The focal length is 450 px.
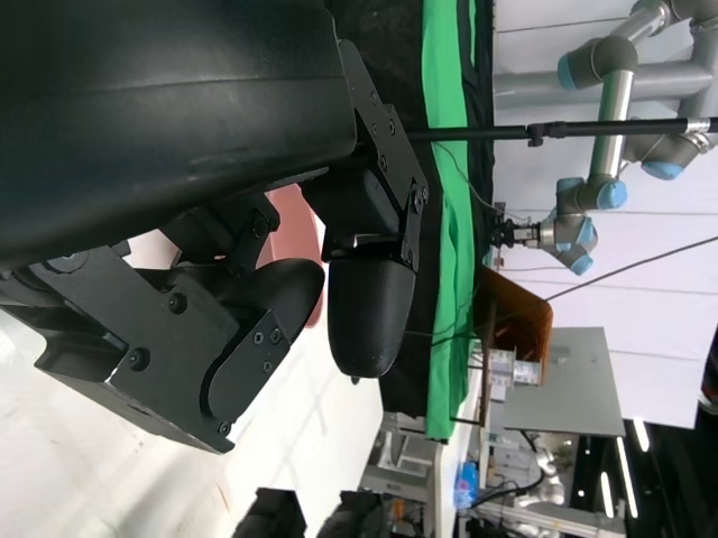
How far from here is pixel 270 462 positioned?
484mm

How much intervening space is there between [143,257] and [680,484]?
15.753ft

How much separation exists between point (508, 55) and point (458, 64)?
103.8 centimetres

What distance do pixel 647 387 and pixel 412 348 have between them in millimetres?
1637

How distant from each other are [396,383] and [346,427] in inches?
15.50

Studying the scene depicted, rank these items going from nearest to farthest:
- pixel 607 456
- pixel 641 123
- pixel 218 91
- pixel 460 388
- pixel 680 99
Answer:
pixel 218 91 < pixel 641 123 < pixel 460 388 < pixel 680 99 < pixel 607 456

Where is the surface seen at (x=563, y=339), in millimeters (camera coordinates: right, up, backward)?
(705, -249, -1572)

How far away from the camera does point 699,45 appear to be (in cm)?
126.7

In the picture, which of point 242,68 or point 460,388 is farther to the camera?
point 460,388

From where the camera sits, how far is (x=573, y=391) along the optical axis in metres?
1.358

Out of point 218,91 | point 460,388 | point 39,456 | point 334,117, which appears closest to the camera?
point 218,91

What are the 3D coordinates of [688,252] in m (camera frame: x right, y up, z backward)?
(1.285, 0.065, -1.751)

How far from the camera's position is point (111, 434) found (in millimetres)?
291

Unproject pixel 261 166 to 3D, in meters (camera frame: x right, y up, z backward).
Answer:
(-0.017, 0.017, -0.075)

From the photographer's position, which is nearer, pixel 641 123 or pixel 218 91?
pixel 218 91

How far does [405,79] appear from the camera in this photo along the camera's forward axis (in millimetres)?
764

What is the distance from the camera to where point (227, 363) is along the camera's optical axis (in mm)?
98

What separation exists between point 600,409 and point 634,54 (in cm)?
97.0

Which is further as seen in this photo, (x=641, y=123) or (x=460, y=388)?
(x=460, y=388)

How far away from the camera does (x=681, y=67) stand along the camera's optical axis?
1.298 metres

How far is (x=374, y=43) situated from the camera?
74.8 centimetres

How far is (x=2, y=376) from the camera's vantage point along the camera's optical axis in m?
0.227

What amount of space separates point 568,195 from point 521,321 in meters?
0.359
